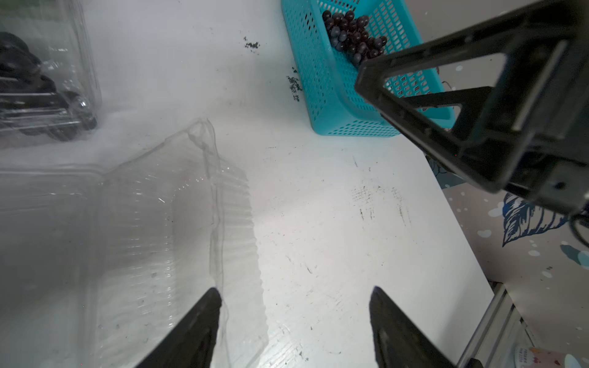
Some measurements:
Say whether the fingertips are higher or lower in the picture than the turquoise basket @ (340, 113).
lower
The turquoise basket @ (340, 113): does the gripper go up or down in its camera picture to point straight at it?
up
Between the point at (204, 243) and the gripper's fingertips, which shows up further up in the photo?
the point at (204, 243)
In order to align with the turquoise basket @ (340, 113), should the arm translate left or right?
right
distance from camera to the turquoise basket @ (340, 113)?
10.4 in
